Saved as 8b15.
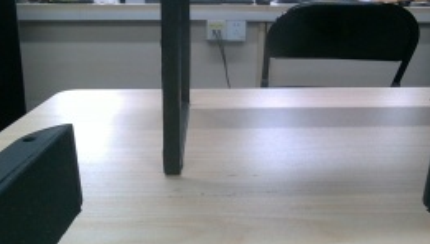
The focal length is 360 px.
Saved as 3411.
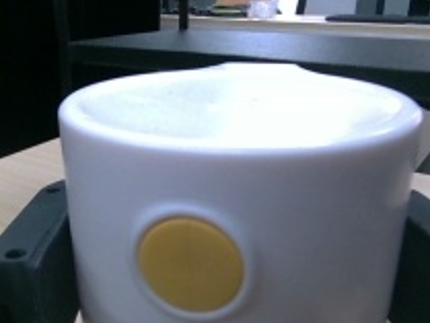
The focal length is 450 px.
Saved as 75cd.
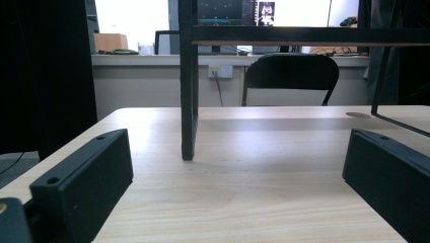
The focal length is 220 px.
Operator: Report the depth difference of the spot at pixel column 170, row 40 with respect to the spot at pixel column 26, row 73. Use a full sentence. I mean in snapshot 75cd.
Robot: Subtracting the depth of the spot at pixel column 26, row 73 from that of the spot at pixel column 170, row 40 gives 3.9 feet.
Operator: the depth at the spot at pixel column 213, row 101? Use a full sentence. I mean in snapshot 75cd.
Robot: The depth at the spot at pixel column 213, row 101 is 5.0 feet.
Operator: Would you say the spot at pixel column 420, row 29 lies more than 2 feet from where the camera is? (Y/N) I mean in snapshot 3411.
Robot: Y
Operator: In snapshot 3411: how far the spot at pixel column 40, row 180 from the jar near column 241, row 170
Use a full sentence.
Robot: The spot at pixel column 40, row 180 and the jar near column 241, row 170 are 1.9 feet apart.
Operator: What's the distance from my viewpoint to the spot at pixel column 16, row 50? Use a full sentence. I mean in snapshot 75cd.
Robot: Relative to the camera, the spot at pixel column 16, row 50 sits at a depth of 3.4 feet.
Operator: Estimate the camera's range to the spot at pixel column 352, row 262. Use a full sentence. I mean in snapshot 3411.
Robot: From the lens, the spot at pixel column 352, row 262 is about 0.2 feet away.
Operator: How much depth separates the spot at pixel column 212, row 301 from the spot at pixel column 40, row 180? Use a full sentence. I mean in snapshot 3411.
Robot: Seen from the camera, the spot at pixel column 40, row 180 lies further off than the spot at pixel column 212, row 301 by about 1.7 feet.
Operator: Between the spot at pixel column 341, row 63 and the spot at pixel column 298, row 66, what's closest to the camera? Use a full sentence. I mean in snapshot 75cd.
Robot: Between the spot at pixel column 341, row 63 and the spot at pixel column 298, row 66, the one that comes first in depth is the spot at pixel column 298, row 66.
